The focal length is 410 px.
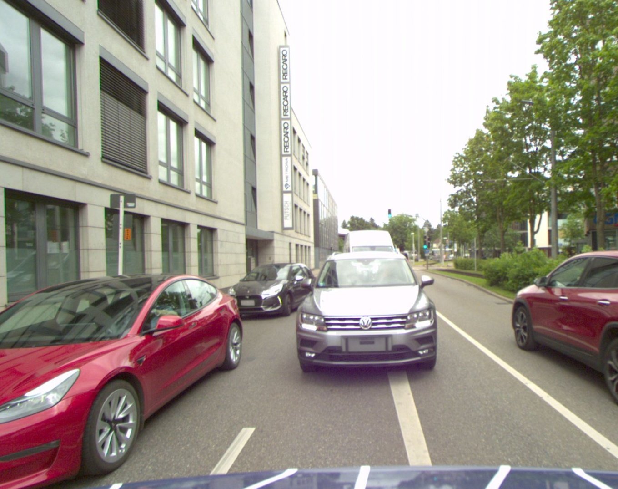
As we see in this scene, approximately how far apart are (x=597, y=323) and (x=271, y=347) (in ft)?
18.8

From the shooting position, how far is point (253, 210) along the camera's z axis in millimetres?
28770

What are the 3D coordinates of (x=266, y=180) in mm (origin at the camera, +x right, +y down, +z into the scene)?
(-2619, -4233, 28670)

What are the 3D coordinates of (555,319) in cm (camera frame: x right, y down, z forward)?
(325, 98, 499)

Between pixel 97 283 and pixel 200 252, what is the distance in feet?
21.1

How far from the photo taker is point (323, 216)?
59.0 meters

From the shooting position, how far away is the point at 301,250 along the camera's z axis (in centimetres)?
3902

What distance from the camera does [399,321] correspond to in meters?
4.88

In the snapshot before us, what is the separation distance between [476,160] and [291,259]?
18.5 m

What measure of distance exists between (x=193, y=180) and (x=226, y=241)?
12.7 feet

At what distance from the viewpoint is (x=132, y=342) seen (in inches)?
181

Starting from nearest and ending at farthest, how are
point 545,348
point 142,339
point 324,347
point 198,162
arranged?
point 142,339, point 324,347, point 545,348, point 198,162

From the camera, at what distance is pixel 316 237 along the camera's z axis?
56.2 m

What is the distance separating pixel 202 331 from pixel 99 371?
5.79 ft

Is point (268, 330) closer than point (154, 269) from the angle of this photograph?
Yes

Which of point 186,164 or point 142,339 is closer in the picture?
point 142,339

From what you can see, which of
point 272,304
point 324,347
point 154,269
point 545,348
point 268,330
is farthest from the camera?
point 154,269

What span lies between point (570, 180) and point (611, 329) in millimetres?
22359

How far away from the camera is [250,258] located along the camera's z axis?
24.7m

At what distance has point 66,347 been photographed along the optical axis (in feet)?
14.0

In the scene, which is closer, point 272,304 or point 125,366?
point 125,366

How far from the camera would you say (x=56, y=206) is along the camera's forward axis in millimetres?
9288

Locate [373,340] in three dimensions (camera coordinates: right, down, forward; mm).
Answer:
(812, 1175, 4968)
